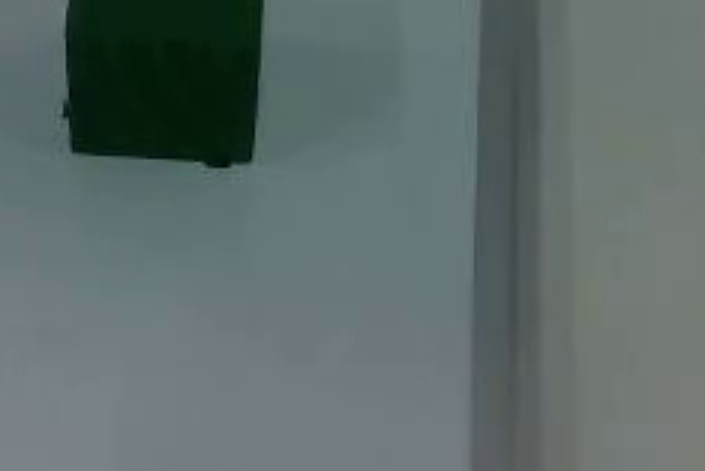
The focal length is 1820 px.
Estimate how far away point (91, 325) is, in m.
0.451
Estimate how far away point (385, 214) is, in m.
0.474
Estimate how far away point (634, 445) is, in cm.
43.1
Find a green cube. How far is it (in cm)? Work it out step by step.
Location: (166, 25)
Opposite edges: (66, 25), (263, 36)
Apparent size = √((263 - 66)² + (36 - 25)²) = 197 px
Real size ≈ 4.9 cm
Distance from the camera = focal length · real size / apparent size = 1820 · 4.9 / 197 = 45.3 cm
